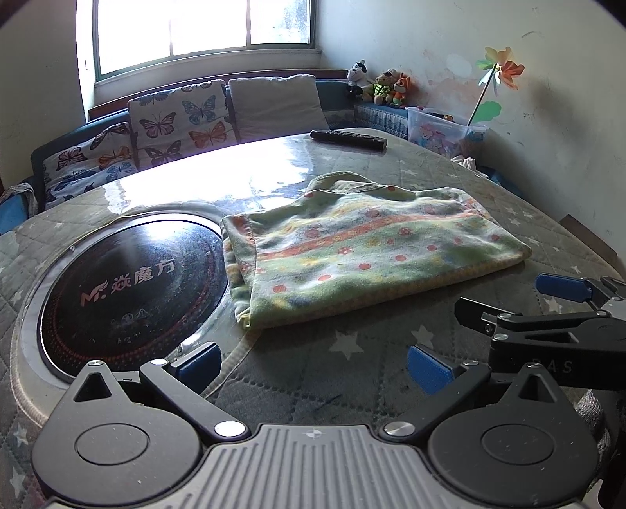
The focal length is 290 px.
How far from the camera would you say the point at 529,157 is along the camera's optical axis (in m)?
1.126

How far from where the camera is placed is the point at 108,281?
0.808 feet

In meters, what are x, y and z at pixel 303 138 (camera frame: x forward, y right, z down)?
(0.592, -0.027, -0.301)

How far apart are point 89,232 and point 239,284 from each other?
274 mm

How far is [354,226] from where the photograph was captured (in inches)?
10.66

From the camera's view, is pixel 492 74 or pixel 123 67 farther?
pixel 123 67

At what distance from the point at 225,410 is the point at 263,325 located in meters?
0.063

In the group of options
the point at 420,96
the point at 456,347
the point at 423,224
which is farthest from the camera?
the point at 420,96

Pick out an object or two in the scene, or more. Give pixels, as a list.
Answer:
- round black glass cooktop (129, 285)

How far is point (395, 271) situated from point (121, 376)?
201mm

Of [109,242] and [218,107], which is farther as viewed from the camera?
[218,107]

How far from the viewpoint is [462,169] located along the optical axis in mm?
497

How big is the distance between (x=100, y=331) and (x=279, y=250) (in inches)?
7.08

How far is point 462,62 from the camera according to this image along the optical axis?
3.941 feet

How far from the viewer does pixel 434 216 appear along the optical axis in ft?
0.980

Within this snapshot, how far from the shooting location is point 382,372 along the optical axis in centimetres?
18.3

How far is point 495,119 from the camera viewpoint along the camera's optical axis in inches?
47.78

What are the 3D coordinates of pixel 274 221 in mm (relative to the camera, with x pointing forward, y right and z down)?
(295, -42, -54)
